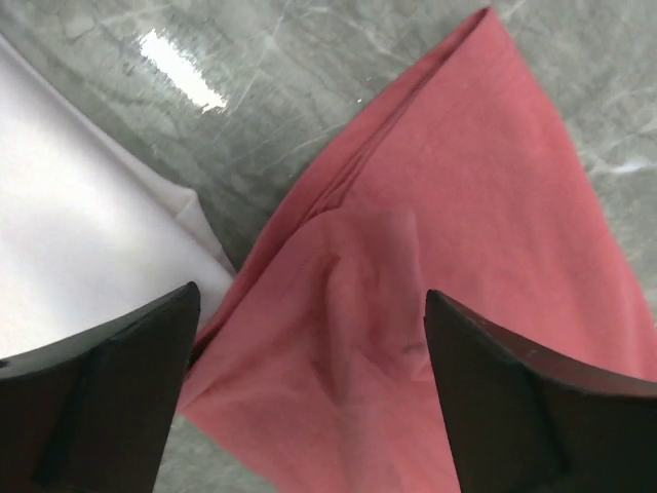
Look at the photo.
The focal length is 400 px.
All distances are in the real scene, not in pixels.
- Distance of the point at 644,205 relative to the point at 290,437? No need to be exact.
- Around 25 cm.
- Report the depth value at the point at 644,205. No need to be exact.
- Around 24 cm.
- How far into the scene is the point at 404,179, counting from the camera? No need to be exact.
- Around 19 cm.
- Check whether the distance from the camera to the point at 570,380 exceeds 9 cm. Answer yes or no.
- No.
